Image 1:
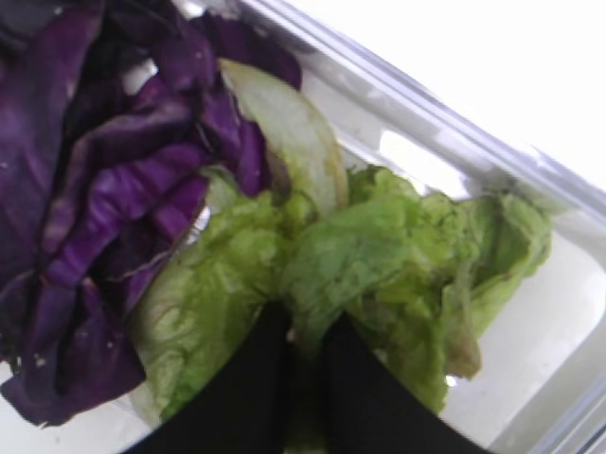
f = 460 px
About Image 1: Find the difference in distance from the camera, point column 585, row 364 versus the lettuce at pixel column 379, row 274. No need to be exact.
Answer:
0.03 meters more distance.
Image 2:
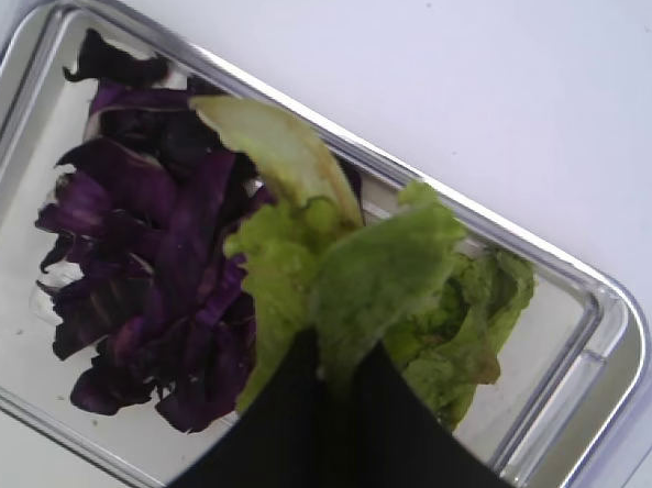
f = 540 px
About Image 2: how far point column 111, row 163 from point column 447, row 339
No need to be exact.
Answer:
They're about 0.13 meters apart.
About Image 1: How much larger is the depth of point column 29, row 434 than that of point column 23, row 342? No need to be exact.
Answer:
Around 0.04 meters deeper.
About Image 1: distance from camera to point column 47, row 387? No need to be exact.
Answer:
It's about 0.12 meters away.
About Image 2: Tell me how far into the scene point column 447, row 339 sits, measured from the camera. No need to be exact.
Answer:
Depth: 0.19 meters.
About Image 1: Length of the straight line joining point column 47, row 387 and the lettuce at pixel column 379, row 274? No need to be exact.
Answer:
I'd say 0.09 meters.
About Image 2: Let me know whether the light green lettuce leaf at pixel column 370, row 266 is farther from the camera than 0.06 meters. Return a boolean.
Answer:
true
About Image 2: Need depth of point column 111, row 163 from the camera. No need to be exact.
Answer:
The depth is 0.19 meters.
